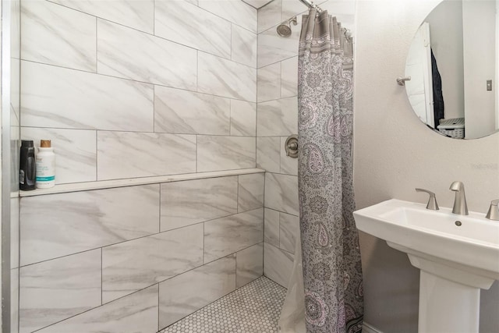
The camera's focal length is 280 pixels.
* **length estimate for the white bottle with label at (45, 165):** 21 cm
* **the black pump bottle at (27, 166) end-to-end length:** 20 cm
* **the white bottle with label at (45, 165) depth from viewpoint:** 119 cm
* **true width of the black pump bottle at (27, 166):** 6 cm
